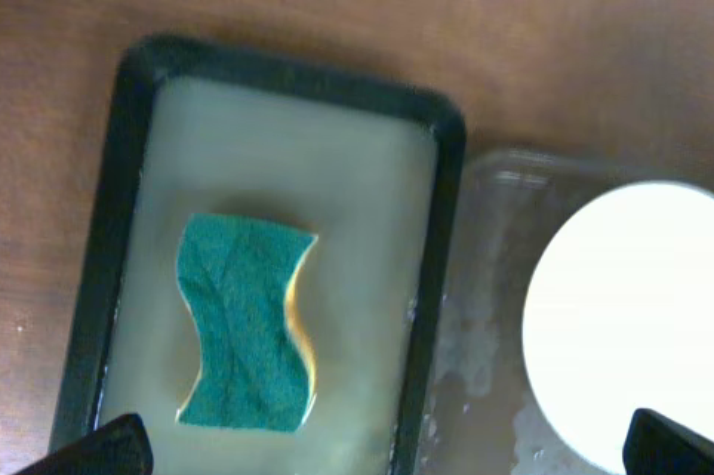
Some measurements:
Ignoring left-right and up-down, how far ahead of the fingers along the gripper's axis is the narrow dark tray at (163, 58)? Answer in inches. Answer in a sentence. Moving straight along its axis, the tool tip reaches the level of the narrow dark tray at (163, 58) after 8.6 in.
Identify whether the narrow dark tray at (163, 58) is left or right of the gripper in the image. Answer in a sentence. To bring the tool in line with the narrow dark tray at (163, 58), nudge it left.
